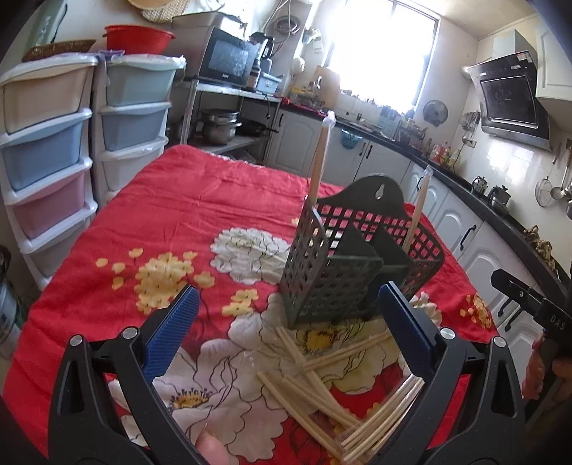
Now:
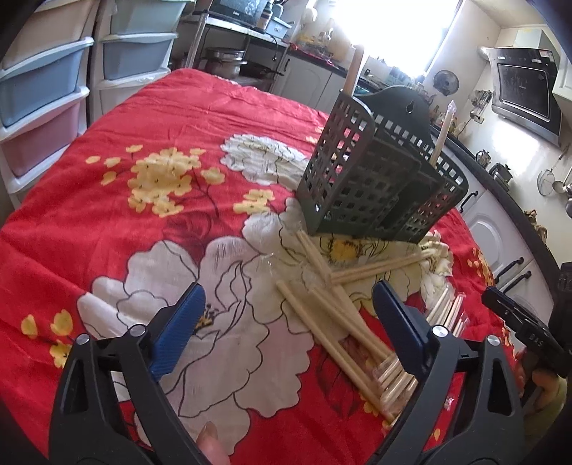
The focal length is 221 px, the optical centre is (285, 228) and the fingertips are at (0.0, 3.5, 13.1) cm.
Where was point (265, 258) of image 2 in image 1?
[247, 355]
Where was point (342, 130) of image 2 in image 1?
[307, 242]
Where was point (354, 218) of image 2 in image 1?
[328, 310]
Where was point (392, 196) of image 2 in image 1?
[361, 289]
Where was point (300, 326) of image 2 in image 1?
[276, 404]
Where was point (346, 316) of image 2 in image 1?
[315, 397]
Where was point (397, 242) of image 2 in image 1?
[374, 320]
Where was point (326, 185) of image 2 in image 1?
[298, 289]
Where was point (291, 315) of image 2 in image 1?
[269, 396]
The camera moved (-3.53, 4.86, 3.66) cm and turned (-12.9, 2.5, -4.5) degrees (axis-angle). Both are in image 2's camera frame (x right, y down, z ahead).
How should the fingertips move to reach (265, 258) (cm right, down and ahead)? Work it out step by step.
Match in image 1: (247, 355)
Lens distortion: too large to triangulate
Estimated depth ≈ 16.2 cm
Right of the camera = (x - centre x) · depth / focal length = (265 - 285) · 16.2 / 221 = -1.5 cm
Down from the camera = (y - centre y) · depth / focal length = (258 - 228) · 16.2 / 221 = 2.2 cm
Offset = (right, down, depth) - fingertips = (-1.5, 2.2, 16.2) - (0.0, 3.5, 13.1) = (-1.5, -1.3, 3.1) cm
Between the fingers? no
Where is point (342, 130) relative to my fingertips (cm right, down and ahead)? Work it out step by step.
Match in image 1: (307, 242)
Lens distortion: too large to triangulate
Estimated depth ≈ 16.7 cm
Right of the camera ≈ 4.7 cm
Down from the camera ≈ -8.1 cm
Offset = (right, down, depth) - fingertips = (4.7, -8.1, 16.7) - (0.0, 3.5, 13.1) = (4.7, -11.6, 3.6) cm
Between the fingers? no
